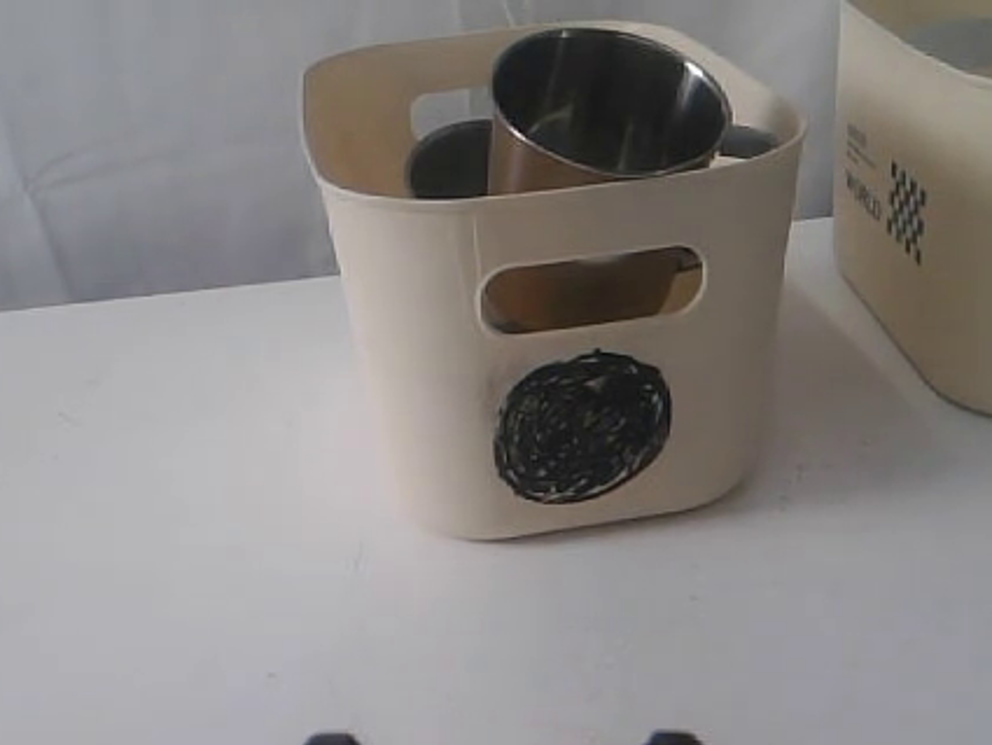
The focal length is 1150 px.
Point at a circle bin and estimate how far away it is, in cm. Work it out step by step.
Location: (421, 351)
Edge pixels: (348, 304), (786, 245)
Size in the image = sqrt((786 - 348)**2 + (304 - 245)**2) = 442 px
Real size ~ 17.2 cm
Depth = focal length * real size / size in the image = 1150 * 17.2 / 442 = 44.8 cm
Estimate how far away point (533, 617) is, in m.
0.46
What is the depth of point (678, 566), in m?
0.48
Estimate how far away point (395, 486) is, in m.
0.52
